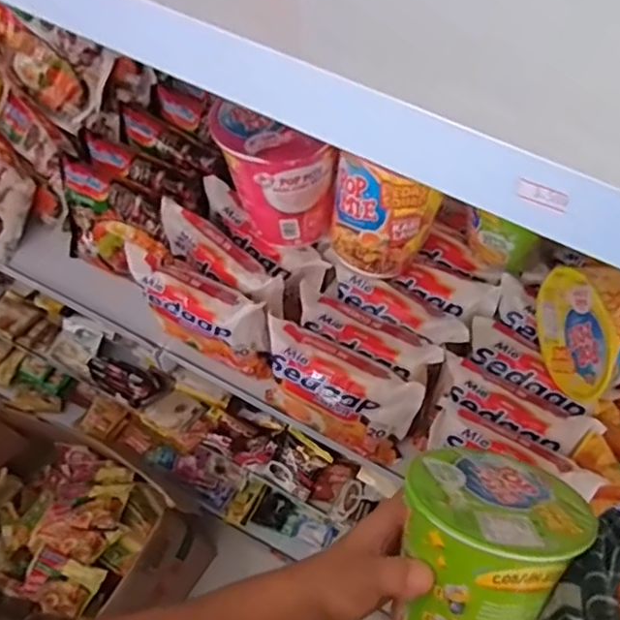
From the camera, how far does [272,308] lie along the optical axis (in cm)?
59.1

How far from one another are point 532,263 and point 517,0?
22.1 centimetres

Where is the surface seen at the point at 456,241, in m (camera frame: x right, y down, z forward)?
(0.142, -0.061, 0.582)

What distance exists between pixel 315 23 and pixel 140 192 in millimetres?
230

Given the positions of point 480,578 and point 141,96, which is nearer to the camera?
point 480,578

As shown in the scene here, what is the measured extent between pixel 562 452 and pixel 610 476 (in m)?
0.04

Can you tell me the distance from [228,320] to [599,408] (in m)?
0.33

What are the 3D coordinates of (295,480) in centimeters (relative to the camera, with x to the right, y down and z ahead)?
(-1.9, 27.0, 93.1)

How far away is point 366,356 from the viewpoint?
0.54 metres

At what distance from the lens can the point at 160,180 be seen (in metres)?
0.66

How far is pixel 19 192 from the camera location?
0.73m

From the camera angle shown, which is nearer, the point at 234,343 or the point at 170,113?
the point at 234,343

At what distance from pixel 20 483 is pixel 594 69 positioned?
1382mm

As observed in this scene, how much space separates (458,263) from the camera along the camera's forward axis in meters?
0.58

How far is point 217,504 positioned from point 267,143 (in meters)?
1.00

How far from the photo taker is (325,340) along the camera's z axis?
1.787ft

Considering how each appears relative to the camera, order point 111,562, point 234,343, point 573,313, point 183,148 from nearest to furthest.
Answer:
point 573,313, point 234,343, point 183,148, point 111,562

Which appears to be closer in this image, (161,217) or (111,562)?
(161,217)

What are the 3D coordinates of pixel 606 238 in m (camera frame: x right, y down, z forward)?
(0.098, -0.023, 0.193)

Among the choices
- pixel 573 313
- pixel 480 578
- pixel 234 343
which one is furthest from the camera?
pixel 234 343

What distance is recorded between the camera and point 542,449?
451 millimetres

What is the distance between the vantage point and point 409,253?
55.0cm

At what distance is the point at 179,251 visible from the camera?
0.65 meters
